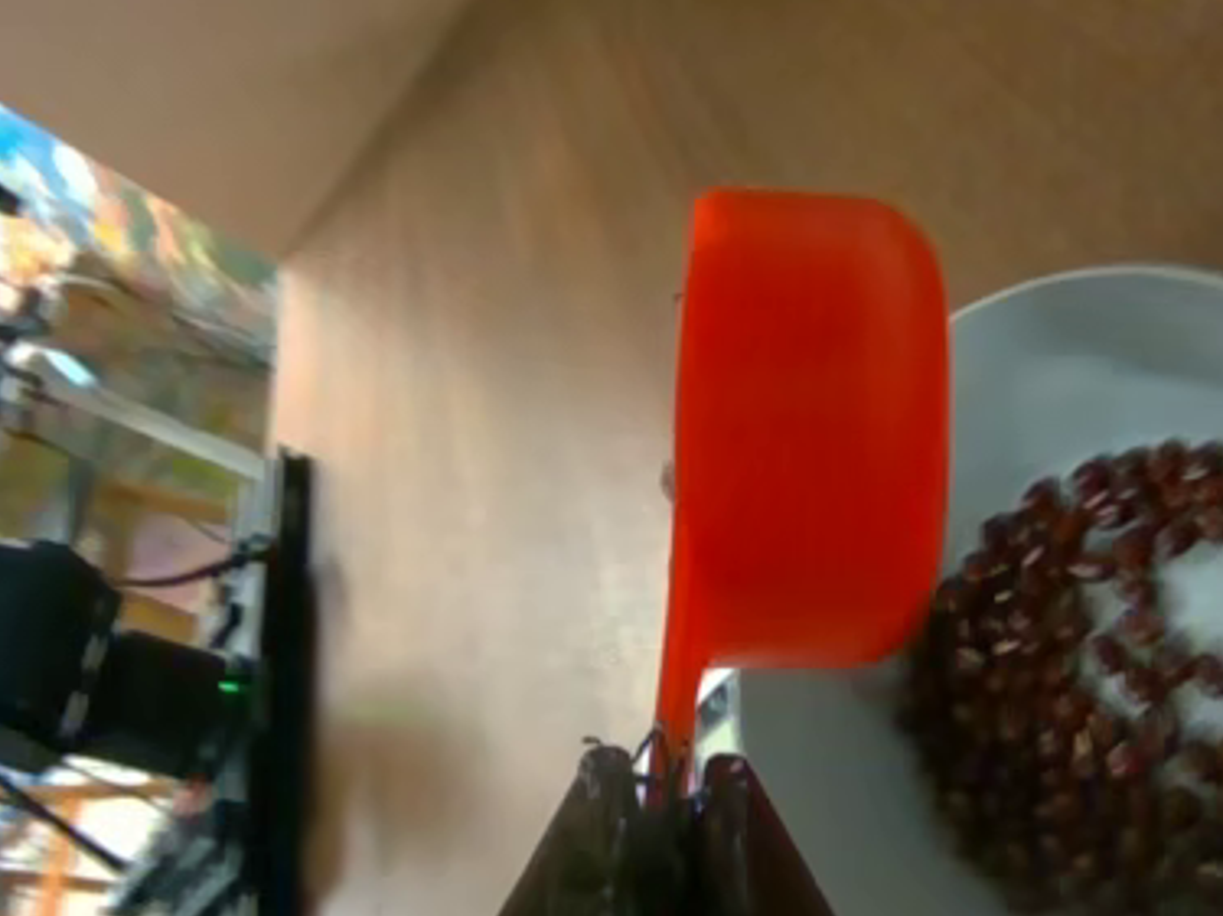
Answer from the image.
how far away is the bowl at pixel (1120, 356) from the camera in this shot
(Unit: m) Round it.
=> 0.19 m.
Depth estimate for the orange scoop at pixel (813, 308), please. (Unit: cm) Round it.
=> 10 cm.
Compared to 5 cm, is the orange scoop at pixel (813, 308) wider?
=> No.
